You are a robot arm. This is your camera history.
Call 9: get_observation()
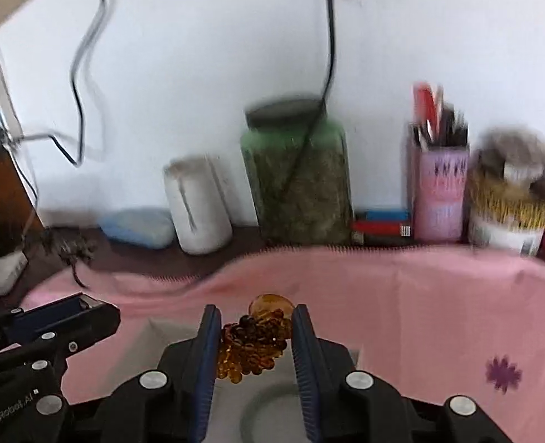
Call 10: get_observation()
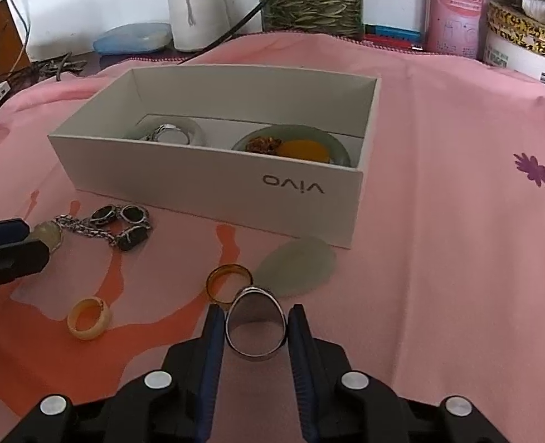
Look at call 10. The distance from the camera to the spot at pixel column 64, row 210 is 19.6 centimetres.
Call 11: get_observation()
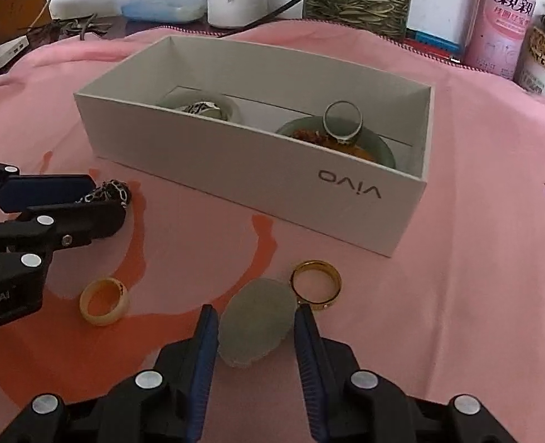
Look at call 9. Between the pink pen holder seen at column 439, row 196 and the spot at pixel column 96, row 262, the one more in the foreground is the pink pen holder seen at column 439, row 196.
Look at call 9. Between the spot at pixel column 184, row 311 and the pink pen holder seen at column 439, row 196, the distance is 29.4 centimetres.
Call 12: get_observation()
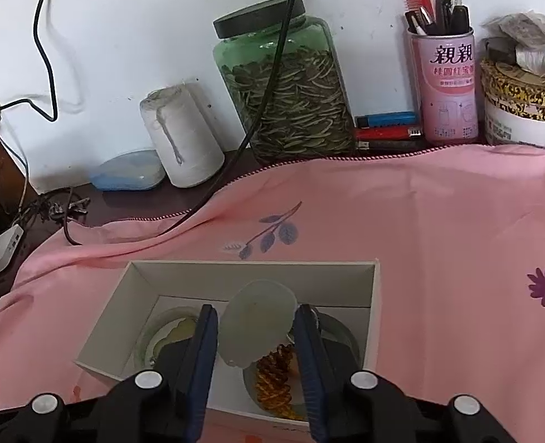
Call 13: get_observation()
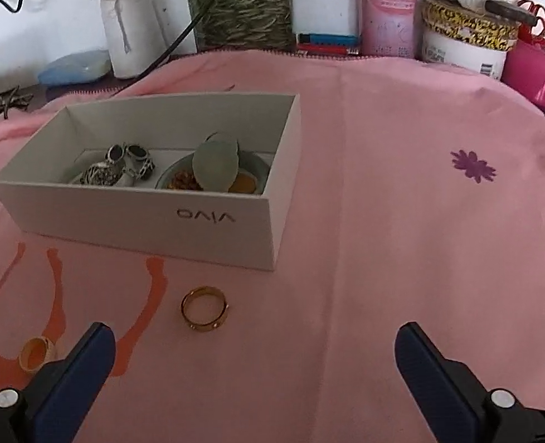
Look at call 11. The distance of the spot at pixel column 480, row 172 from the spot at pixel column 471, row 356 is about 12.5 centimetres.
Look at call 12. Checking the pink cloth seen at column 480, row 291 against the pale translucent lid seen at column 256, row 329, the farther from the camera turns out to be the pink cloth.
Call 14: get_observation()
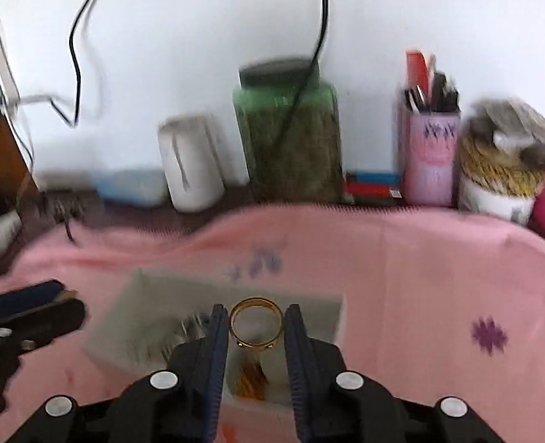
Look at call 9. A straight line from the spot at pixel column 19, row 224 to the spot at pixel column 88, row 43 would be 214.0 centimetres long.
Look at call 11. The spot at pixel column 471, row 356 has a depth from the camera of 11.6 centimetres.
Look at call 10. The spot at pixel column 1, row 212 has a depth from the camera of 20.4 centimetres.
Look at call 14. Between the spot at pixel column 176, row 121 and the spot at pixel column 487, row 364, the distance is 43.1 centimetres.
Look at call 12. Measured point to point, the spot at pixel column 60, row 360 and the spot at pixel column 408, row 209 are 33.5 centimetres apart.
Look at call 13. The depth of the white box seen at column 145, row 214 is 15.0 centimetres.
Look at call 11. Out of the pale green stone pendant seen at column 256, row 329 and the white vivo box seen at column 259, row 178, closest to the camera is the pale green stone pendant.
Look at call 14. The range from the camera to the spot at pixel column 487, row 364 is 20.6 centimetres.
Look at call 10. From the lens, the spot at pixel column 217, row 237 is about 17.0 centimetres away.
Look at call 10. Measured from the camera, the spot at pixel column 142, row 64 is 30.9 centimetres away.
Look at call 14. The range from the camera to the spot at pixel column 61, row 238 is 41.6 centimetres.
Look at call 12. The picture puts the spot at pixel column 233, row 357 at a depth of 12.2 centimetres.
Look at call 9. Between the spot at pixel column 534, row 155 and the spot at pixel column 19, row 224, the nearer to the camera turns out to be the spot at pixel column 534, row 155.
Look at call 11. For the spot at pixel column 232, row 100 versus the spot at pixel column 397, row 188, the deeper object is the spot at pixel column 232, row 100.
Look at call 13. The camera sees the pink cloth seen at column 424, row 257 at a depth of 15.9 centimetres.
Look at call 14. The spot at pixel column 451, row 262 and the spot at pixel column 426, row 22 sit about 25.5 centimetres from each other.
